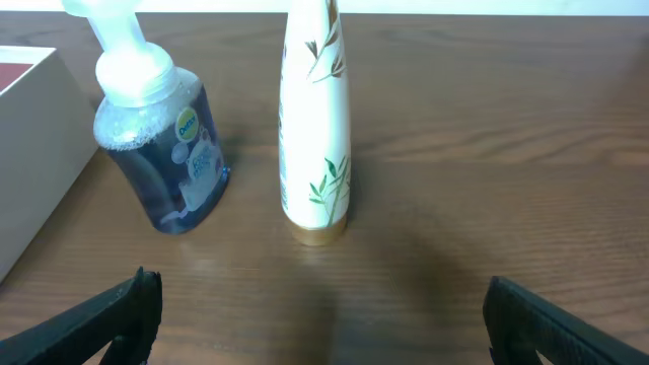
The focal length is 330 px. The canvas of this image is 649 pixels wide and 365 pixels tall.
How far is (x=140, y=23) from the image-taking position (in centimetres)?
51.6

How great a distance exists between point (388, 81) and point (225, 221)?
260 mm

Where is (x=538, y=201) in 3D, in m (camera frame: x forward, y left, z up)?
(0.276, -0.184, -0.017)

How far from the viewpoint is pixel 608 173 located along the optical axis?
29.7 centimetres

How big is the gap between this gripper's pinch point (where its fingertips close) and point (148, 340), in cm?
4.8

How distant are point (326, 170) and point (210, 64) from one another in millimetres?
314

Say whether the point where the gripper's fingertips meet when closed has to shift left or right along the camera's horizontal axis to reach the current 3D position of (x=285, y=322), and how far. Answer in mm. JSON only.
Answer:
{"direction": "left", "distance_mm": 23}

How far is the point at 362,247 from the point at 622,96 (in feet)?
1.234

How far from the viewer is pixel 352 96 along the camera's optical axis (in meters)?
0.378

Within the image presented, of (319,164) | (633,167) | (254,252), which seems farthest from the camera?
(633,167)

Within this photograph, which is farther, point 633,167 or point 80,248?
point 633,167

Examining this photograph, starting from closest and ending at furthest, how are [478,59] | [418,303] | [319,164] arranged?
1. [319,164]
2. [418,303]
3. [478,59]

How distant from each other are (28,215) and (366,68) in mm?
369

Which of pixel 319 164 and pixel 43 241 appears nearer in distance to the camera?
pixel 319 164

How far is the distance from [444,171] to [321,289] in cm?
15.7

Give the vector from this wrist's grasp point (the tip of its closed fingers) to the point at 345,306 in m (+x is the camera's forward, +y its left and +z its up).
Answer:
(0.122, -0.016, -0.048)

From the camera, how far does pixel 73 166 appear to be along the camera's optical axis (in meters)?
0.285

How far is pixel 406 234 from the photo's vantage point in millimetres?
254

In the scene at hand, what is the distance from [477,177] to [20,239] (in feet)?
1.204

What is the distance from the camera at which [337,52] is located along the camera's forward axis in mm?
156

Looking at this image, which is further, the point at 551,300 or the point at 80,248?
the point at 80,248

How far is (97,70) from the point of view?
7.18 inches

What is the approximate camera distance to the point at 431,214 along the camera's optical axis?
0.876 ft

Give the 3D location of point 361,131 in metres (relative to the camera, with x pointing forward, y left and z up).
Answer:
(0.337, -0.041, 0.051)

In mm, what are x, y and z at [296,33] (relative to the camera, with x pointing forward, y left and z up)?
(150, 11, 67)

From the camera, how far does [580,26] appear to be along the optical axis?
1.663 ft

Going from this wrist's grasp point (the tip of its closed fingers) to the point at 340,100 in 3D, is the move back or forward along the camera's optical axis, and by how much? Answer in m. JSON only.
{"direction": "forward", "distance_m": 0.075}
